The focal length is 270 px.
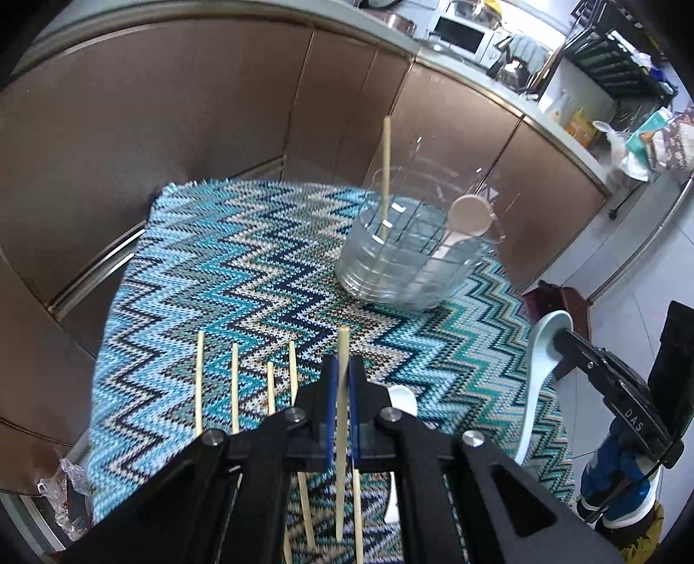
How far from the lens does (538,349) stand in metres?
0.15

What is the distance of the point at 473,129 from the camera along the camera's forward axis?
0.75 meters

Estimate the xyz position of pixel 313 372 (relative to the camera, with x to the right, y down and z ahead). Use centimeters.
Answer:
(-2.8, 7.5, 24.1)

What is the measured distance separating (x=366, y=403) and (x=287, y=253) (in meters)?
0.26

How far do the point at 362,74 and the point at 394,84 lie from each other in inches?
10.15

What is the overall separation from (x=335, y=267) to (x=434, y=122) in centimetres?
86.5

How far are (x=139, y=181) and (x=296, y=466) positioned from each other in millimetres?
404

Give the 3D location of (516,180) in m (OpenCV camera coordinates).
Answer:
(0.648, -0.419, 0.779)

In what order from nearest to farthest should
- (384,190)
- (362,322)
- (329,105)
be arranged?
1. (384,190)
2. (362,322)
3. (329,105)

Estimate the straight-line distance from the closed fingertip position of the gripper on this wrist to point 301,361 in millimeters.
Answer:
122

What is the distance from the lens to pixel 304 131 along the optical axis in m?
0.55

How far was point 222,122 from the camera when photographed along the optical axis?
1.108 feet

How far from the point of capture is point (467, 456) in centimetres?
5.5

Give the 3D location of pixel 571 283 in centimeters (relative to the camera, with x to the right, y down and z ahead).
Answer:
(81.8, -3.3, 69.7)

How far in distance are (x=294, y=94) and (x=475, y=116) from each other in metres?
0.68

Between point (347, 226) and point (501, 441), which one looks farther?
point (347, 226)

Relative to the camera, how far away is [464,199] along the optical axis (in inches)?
9.47

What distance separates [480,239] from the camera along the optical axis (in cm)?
25.2

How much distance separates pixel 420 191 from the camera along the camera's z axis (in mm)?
1036

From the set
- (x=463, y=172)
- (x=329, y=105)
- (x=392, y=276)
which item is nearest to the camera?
(x=392, y=276)

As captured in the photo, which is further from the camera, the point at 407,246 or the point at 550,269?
the point at 550,269

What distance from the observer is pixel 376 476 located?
0.635 ft

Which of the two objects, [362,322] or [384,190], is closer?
[384,190]

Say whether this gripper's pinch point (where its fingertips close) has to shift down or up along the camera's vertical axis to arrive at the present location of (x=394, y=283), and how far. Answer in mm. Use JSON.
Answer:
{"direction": "up", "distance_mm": 44}

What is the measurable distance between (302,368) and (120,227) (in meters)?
0.34

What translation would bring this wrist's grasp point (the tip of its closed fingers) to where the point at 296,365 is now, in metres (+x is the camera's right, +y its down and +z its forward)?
(-0.043, 0.033, 0.106)

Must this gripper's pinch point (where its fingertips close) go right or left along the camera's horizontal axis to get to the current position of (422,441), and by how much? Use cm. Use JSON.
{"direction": "right", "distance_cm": 2.3}
